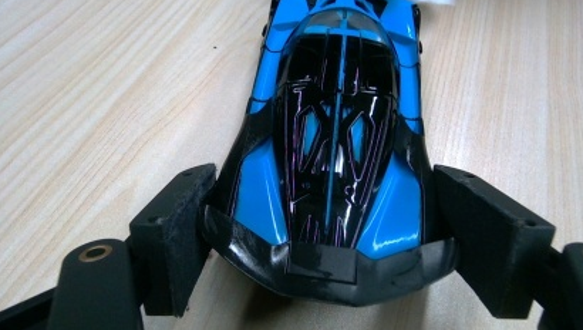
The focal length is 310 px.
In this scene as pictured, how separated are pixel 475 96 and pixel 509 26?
0.192 feet

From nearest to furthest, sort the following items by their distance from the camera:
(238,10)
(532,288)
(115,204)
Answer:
1. (532,288)
2. (115,204)
3. (238,10)

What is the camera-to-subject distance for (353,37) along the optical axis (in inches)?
3.72

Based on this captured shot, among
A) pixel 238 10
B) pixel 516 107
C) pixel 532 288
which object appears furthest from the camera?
pixel 238 10

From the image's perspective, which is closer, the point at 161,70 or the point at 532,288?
the point at 532,288

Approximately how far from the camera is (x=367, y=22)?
100mm

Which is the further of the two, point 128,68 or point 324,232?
point 128,68

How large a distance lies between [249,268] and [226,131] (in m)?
0.076

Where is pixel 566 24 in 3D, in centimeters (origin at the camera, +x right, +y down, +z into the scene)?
(14.8, -7.6, 16.3)

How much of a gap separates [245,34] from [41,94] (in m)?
0.100

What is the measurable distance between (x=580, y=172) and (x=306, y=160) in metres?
0.120

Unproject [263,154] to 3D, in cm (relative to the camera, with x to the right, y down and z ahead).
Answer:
(-0.7, -0.3, 8.4)

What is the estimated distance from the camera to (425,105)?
0.453ft

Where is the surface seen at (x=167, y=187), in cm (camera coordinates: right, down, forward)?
(-3.1, 0.6, 7.7)

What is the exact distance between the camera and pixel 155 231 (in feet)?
0.202

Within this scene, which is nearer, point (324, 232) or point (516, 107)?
point (324, 232)

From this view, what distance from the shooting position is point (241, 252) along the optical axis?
0.070 meters

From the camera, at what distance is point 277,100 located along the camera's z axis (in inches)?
3.57

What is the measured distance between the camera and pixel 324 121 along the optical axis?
84 mm

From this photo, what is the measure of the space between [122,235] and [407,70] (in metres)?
0.114

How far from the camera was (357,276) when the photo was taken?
0.214ft

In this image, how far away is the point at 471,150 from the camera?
0.127m

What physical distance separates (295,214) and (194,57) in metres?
0.112
